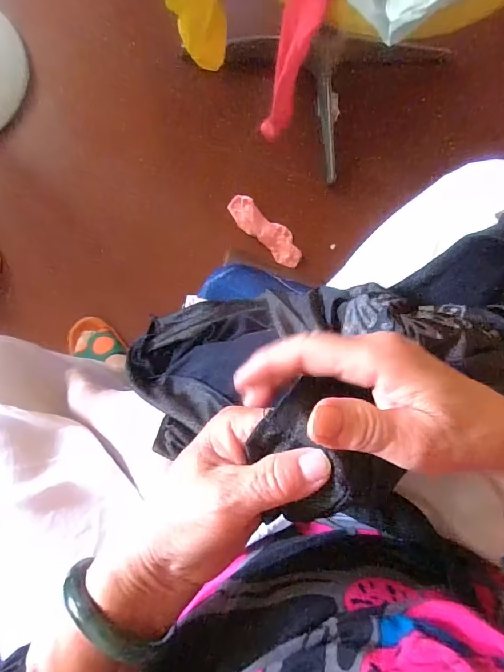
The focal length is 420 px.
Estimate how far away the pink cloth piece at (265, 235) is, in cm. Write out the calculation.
Edges: (231, 198), (300, 261)
Physical size ≈ 20.9 cm
Size in the image = √((300 - 231)² + (261 - 198)²) = 93 px
Distance = focal length · physical size / size in the image = 420 · 20.9 / 93 = 94.4 cm
